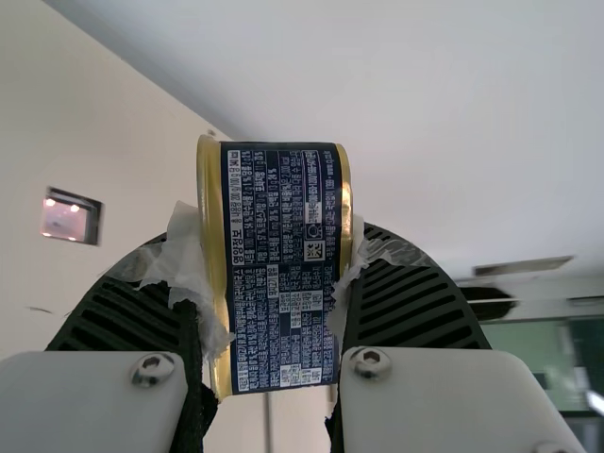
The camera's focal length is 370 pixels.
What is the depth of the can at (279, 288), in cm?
11.8
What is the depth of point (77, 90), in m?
0.408
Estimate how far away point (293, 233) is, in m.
0.110
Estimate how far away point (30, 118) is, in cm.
35.8
